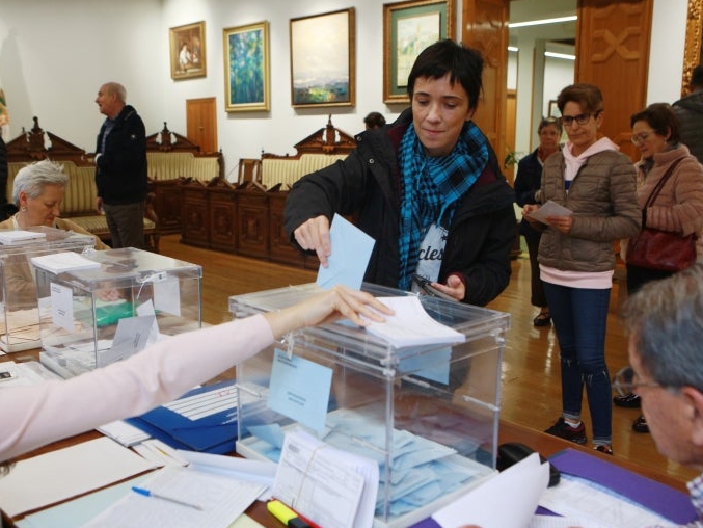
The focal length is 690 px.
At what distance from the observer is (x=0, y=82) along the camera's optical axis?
8.75 meters

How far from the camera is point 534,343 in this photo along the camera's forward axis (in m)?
4.53

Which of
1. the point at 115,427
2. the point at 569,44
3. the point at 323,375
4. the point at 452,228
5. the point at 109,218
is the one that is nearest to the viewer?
the point at 323,375

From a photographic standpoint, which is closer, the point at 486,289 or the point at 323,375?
the point at 323,375

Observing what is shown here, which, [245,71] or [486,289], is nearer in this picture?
[486,289]

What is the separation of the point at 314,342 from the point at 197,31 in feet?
31.3

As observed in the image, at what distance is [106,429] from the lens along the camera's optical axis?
5.01 ft

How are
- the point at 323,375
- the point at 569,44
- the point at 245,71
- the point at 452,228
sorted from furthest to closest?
1. the point at 569,44
2. the point at 245,71
3. the point at 452,228
4. the point at 323,375

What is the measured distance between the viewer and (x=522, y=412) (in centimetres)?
341

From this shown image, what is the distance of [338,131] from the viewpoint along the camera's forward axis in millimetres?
8253

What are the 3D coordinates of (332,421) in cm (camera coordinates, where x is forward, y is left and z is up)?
(125, 3, -28)

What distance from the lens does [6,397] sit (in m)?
0.99

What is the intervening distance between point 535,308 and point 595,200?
2649mm

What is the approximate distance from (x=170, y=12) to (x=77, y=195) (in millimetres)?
3713

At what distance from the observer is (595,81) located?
6476mm

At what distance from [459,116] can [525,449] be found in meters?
0.86

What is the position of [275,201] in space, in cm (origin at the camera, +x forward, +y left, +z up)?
(729, 80, 66)

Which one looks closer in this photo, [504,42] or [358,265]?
[358,265]

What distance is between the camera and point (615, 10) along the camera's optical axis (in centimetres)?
630

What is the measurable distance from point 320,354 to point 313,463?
0.61 ft

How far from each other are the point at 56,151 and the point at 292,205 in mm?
7844

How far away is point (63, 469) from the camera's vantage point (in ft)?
4.42

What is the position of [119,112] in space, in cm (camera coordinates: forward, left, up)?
(528, 179, 117)
